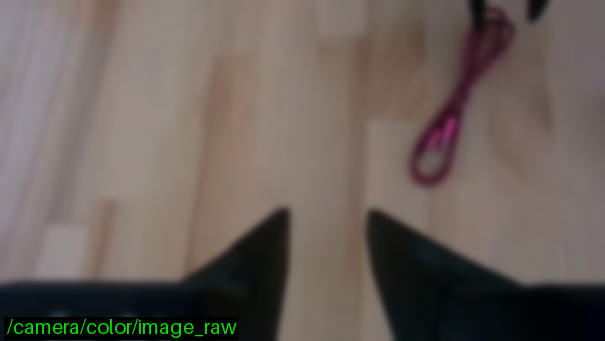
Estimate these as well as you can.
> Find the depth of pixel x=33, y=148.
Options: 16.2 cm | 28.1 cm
28.1 cm
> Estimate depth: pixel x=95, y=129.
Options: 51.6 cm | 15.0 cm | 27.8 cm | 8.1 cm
27.8 cm
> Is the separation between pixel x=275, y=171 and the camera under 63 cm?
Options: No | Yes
Yes
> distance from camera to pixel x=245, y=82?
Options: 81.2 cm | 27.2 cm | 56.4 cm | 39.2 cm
27.2 cm
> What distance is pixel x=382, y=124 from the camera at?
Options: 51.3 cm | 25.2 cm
25.2 cm
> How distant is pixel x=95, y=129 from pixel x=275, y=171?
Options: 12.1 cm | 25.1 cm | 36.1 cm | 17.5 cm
17.5 cm
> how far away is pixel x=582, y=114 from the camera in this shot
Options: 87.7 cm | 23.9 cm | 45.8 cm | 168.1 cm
23.9 cm
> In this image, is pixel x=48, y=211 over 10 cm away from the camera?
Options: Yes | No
Yes
